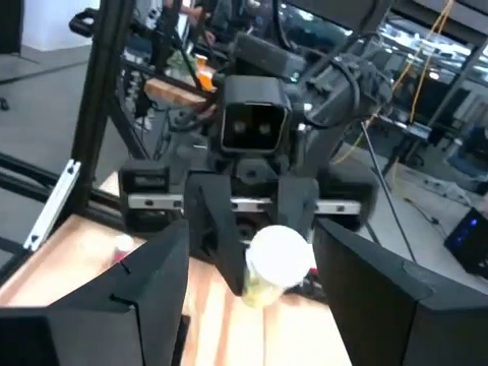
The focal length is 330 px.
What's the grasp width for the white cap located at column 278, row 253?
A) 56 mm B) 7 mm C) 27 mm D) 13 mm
C
